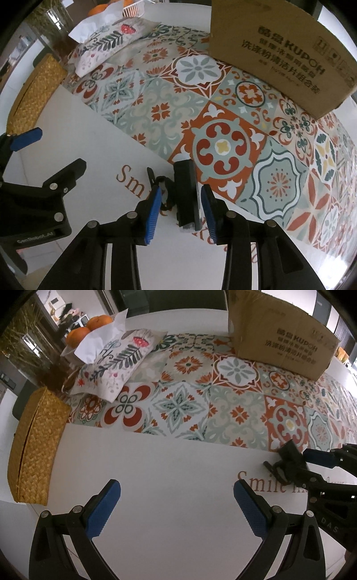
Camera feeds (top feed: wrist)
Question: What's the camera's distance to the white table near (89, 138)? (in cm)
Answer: 18.0

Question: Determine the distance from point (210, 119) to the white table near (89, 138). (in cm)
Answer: 18.1

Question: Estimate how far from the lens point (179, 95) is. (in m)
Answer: 0.181

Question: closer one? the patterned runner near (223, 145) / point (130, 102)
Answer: patterned runner near (223, 145)

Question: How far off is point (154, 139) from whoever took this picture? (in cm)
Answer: 16.8

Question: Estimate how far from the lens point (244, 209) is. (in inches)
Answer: 5.4

